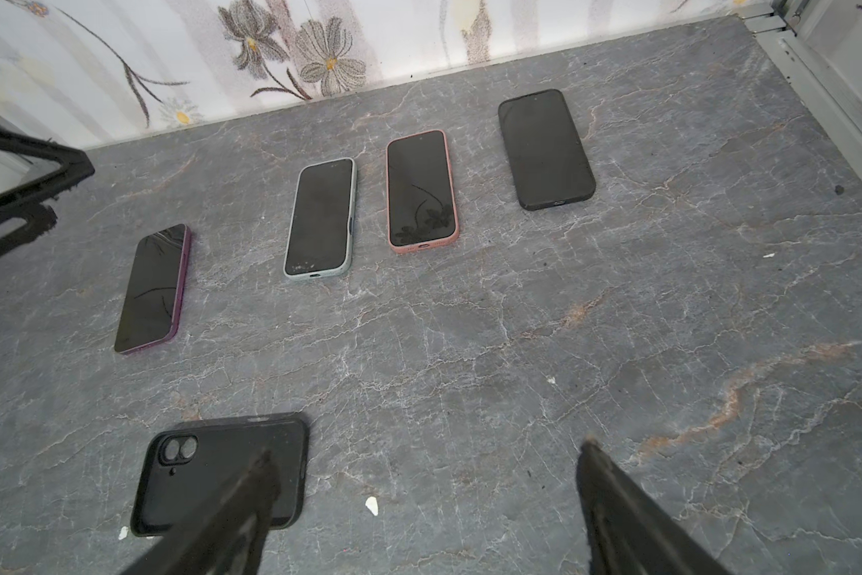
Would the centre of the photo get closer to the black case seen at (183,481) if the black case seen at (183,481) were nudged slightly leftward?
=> no
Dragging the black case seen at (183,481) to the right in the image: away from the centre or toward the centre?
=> toward the centre
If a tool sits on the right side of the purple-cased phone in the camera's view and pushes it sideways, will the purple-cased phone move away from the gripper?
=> yes
